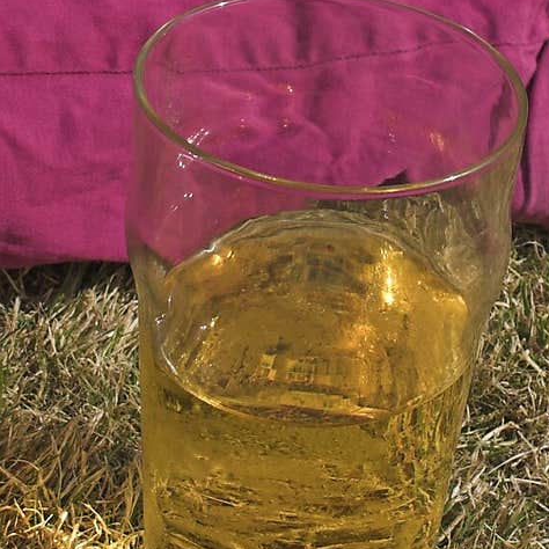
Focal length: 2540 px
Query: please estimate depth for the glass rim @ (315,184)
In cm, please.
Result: Approx. 58.0 cm.
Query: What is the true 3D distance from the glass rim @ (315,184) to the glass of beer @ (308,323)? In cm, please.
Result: Approx. 5.2 cm.
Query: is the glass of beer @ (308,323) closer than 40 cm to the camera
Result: No.
